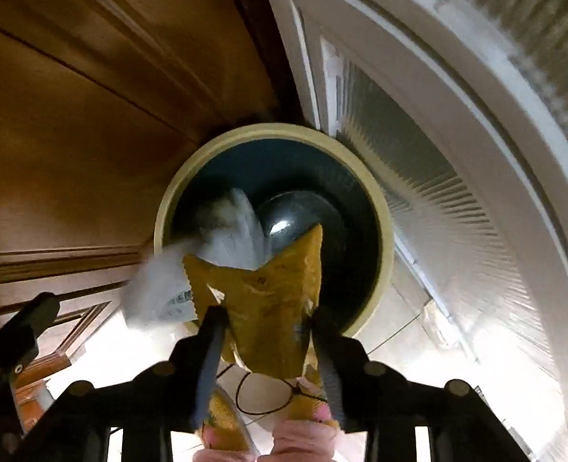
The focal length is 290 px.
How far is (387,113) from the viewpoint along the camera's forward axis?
0.159 meters

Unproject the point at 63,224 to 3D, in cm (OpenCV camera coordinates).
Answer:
(-20.1, -0.7, 20.9)

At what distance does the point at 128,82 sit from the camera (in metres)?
0.152

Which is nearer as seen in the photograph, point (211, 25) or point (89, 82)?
point (89, 82)

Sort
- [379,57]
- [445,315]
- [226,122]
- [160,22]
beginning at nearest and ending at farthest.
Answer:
[379,57] < [160,22] < [226,122] < [445,315]

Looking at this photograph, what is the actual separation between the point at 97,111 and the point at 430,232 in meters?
0.287

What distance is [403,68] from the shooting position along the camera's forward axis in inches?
3.65

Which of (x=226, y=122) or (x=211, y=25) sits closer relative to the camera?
(x=211, y=25)

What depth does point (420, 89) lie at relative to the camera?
0.311 ft

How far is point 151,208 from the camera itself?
32.0 cm

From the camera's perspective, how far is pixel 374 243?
11.45 inches

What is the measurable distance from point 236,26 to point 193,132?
117 mm

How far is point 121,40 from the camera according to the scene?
119 millimetres

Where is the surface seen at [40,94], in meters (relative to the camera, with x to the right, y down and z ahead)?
(-0.133, -0.078, 0.104)

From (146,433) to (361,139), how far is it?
25.0 centimetres

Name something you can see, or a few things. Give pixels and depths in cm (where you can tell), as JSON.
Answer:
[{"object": "yellow wrapper", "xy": [266, 305], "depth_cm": 11.8}, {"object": "bin", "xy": [171, 205]}]

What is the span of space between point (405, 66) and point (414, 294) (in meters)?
0.474

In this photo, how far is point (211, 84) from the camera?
8.29 inches
